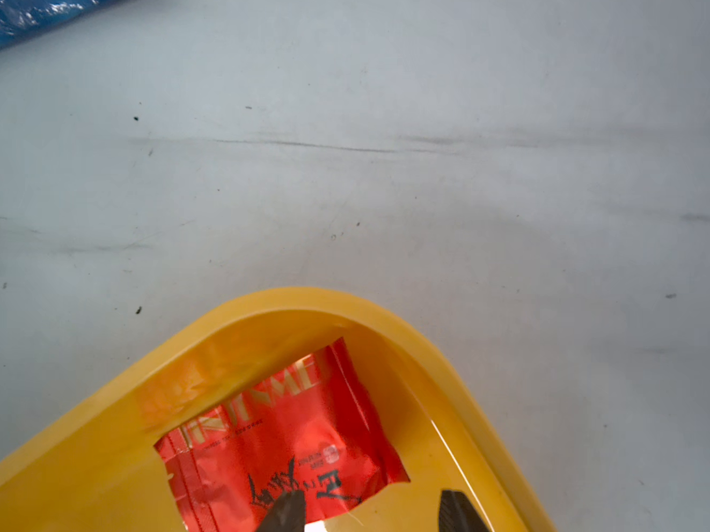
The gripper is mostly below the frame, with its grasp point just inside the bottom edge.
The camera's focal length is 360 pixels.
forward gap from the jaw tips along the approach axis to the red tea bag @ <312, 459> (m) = 0.031
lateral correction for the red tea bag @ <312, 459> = left
